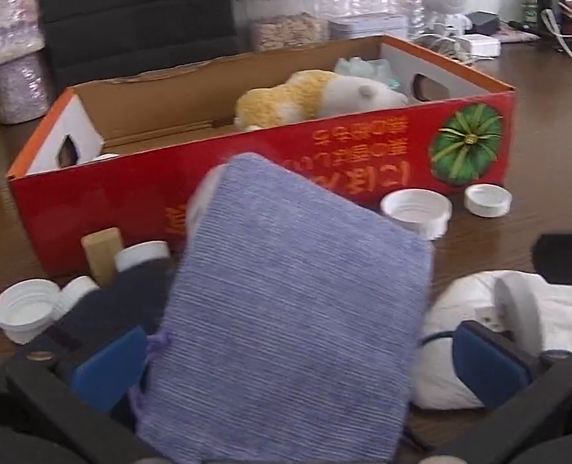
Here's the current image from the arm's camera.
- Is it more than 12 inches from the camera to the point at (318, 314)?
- No
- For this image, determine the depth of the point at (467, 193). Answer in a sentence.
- Its depth is about 12.1 inches.
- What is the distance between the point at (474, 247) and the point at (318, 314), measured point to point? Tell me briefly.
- Straight line: 5.5 inches.
